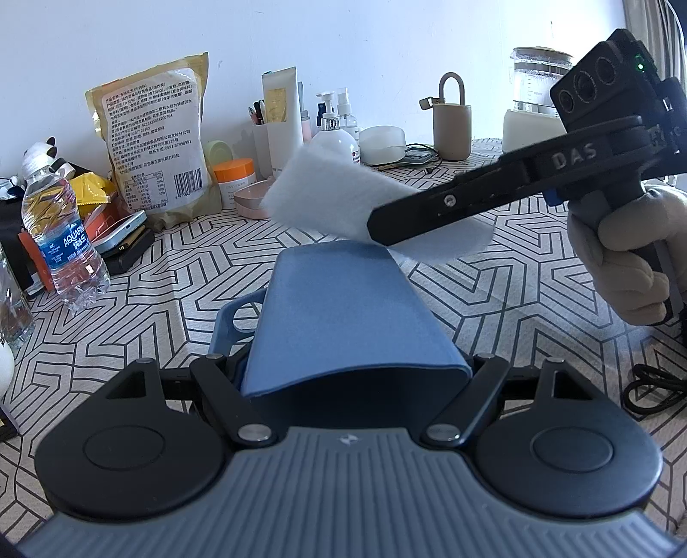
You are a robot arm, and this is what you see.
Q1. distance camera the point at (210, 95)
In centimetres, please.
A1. 43.7 centimetres

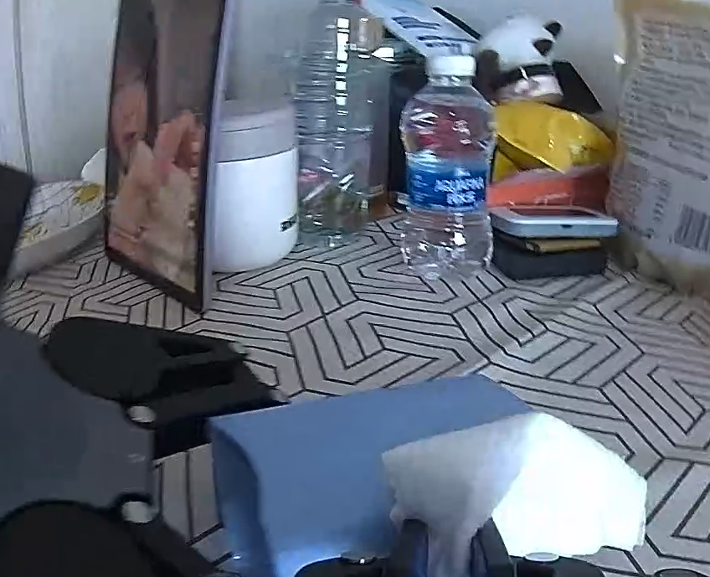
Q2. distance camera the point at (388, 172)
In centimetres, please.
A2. 50.2 centimetres

